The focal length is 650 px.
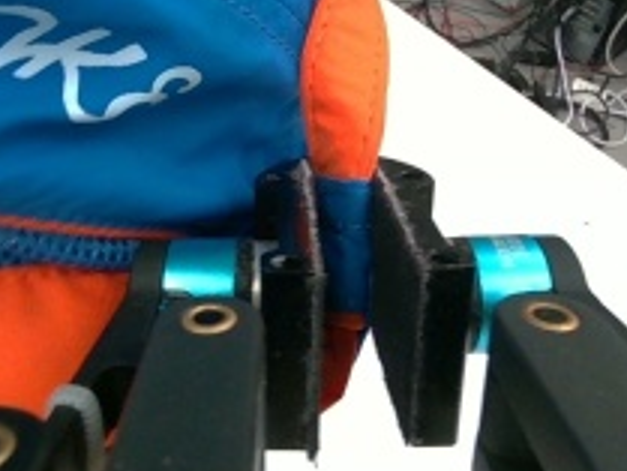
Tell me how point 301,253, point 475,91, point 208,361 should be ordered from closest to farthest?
point 208,361 → point 301,253 → point 475,91

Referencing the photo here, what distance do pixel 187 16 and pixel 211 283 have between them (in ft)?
0.126

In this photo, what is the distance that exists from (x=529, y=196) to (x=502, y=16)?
56.06 inches

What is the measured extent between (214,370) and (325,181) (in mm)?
57

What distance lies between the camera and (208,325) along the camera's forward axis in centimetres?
7.2

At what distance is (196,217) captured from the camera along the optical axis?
10.9cm

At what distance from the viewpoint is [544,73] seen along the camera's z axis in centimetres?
147.1

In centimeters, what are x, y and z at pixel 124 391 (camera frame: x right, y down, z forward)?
(-2.1, 1.7, 7.1)

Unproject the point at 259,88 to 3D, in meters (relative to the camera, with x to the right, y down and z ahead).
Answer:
(-0.009, -0.024, 0.105)

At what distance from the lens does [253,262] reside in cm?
8.6

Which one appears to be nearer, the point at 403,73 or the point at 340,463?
the point at 340,463

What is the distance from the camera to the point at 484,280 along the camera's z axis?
0.276ft

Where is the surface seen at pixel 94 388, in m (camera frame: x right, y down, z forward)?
(-0.023, 0.016, 0.067)

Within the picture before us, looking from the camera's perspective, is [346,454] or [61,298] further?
[346,454]

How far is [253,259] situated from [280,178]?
1.07 inches

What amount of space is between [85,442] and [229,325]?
18mm

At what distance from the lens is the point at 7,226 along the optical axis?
0.089 metres

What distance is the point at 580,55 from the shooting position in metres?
1.490

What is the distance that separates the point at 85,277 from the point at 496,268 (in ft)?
0.190

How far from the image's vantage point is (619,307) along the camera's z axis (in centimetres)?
31.9

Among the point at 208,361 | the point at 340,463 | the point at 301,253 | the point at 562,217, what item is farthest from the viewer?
the point at 562,217

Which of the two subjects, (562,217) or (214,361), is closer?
(214,361)

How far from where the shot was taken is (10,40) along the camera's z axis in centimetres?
8.3
